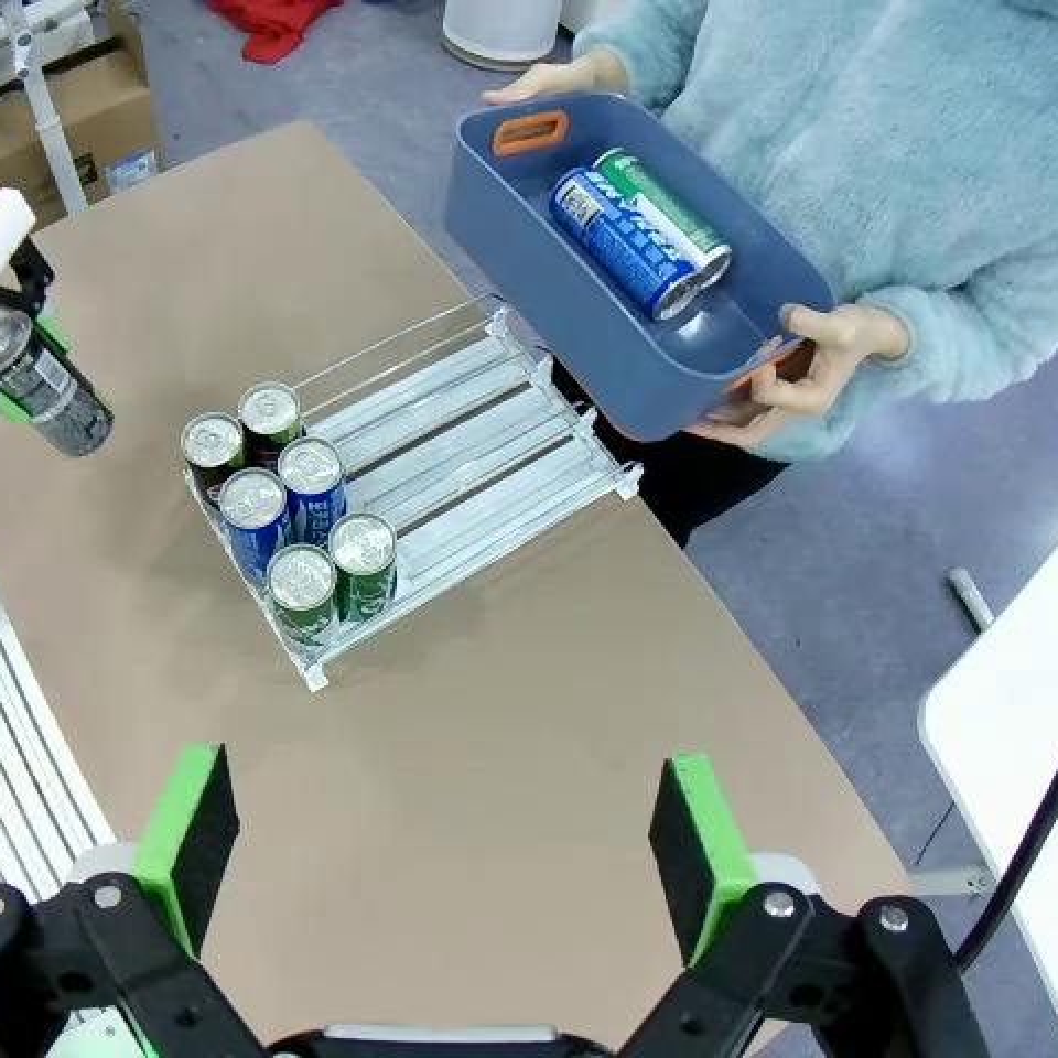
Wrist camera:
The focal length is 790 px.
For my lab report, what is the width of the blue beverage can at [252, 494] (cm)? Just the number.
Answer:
4.8
